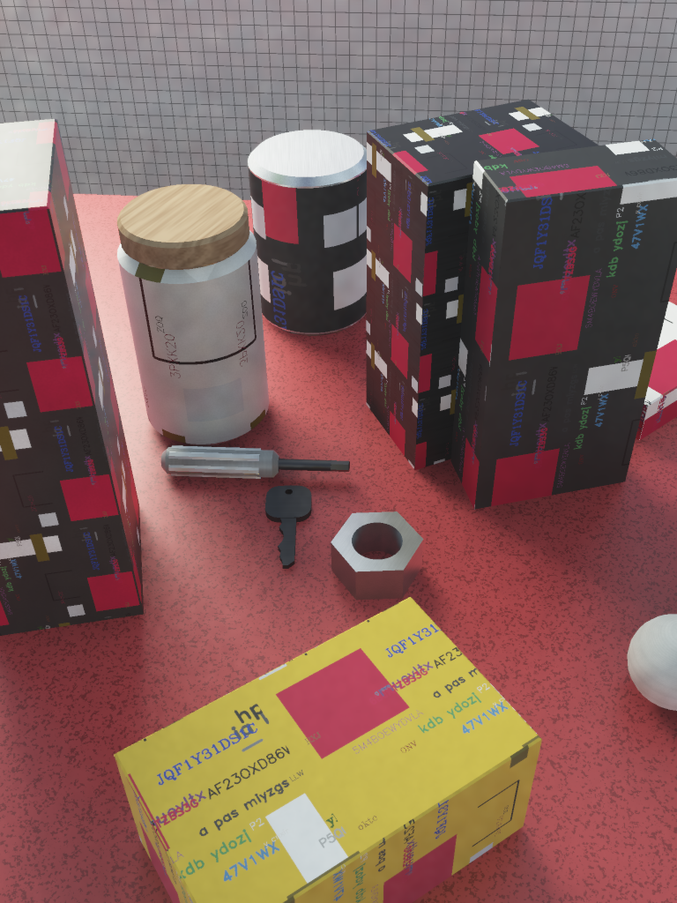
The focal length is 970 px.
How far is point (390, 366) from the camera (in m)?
0.522
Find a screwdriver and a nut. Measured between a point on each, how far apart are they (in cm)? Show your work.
Screwdriver: pixel (238, 462), depth ≈ 52.1 cm
Nut: pixel (382, 539), depth ≈ 48.2 cm
Gap across the image ≈ 8.4 cm
Depth gap = 52.1 - 48.2 = 3.9 cm
Total distance = √(gap across the image² + depth gap²) = √(8.4² + 3.9²) = 9.3 cm
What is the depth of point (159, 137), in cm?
96.7
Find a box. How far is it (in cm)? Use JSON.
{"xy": [336, 774], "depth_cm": 32.7}
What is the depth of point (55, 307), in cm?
34.6
